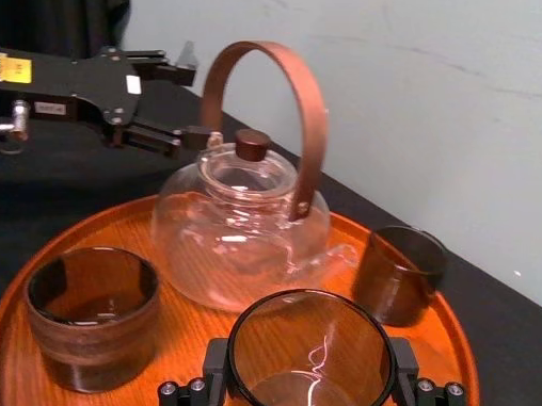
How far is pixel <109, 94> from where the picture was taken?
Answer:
308 mm
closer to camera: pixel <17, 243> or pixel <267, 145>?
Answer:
Pixel <267, 145>
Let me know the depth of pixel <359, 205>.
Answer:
513 mm
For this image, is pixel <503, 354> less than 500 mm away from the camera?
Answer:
Yes
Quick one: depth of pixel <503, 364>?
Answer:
316 mm
